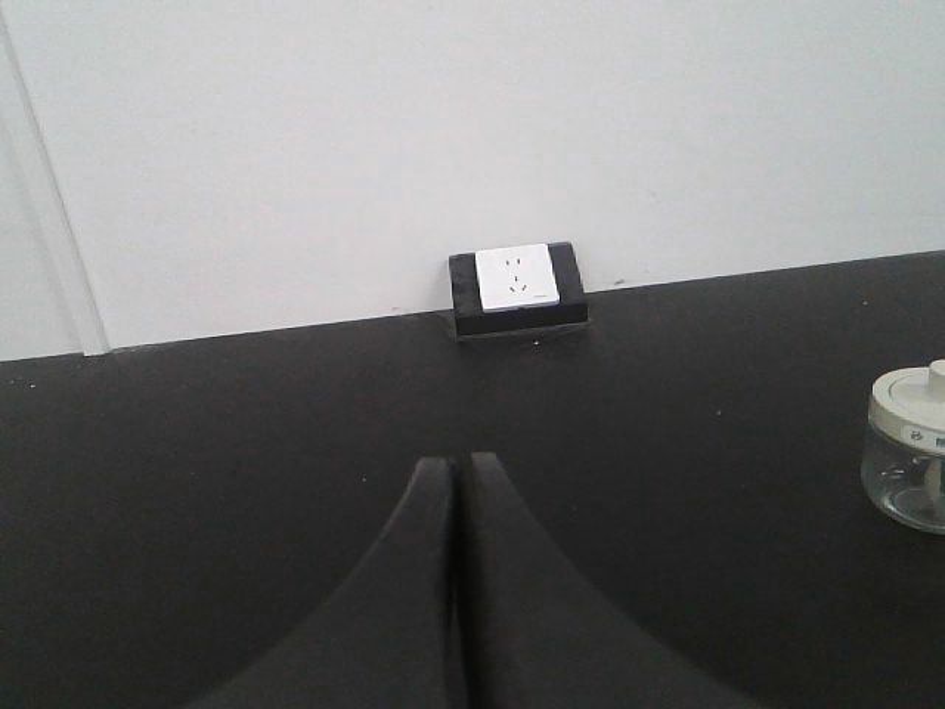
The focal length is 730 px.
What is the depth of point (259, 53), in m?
0.765
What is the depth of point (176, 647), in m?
0.426
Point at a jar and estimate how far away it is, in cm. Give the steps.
Position in the image: (904, 454)
Opposite edges: (902, 370), (902, 522)
Apparent size = 522 - 370 = 152 px
Physical size ~ 9.3 cm
Depth = focal length * physical size / apparent size = 730 * 9.3 / 152 = 44.7 cm
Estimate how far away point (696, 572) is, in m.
0.434
